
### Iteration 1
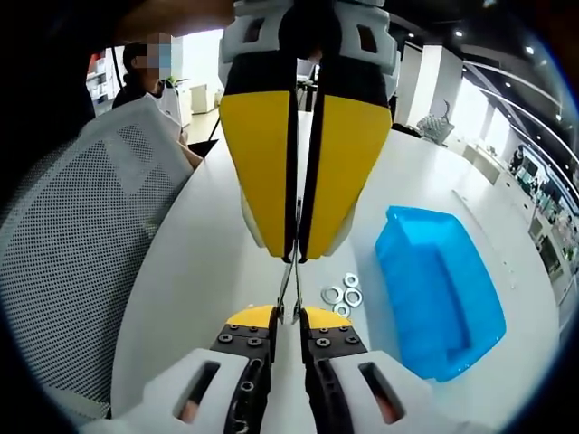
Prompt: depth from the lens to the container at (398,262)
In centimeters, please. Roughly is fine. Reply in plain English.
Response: 15 cm from the camera.

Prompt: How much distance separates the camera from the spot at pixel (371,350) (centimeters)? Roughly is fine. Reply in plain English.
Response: The camera is 12 cm from the spot at pixel (371,350).


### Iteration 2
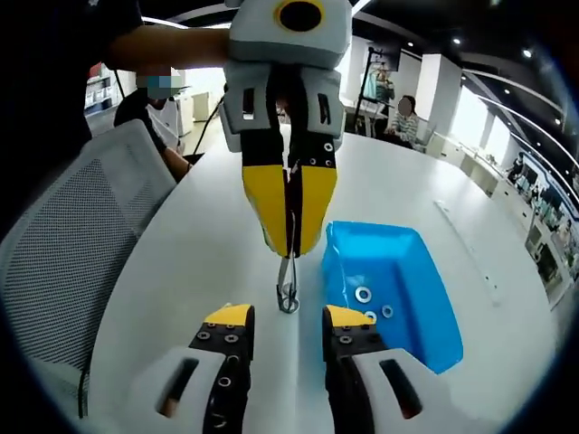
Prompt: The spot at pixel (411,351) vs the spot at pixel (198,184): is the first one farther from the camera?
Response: no

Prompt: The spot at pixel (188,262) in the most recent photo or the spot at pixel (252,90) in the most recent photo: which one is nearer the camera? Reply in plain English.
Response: The spot at pixel (252,90) in the most recent photo is nearer.


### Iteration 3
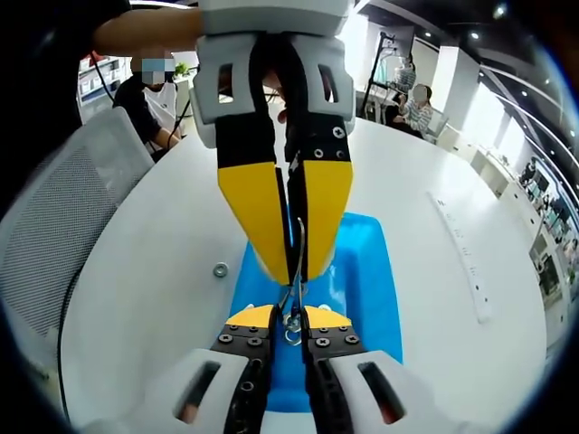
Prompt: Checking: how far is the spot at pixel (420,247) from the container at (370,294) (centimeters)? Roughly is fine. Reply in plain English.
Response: Roughly 14 cm.

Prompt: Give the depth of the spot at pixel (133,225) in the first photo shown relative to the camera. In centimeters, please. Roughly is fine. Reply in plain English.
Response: Its depth is about 18 cm.

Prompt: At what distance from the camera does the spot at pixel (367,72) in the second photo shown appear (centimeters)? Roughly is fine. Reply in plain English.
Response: Maybe 130 cm.

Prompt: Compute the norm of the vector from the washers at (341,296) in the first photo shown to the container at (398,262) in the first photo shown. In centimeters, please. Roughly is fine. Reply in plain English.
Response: I'd say 6 cm.

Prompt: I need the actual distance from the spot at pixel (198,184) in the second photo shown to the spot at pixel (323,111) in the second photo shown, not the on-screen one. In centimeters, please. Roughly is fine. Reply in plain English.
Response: My estimate is 29 cm.

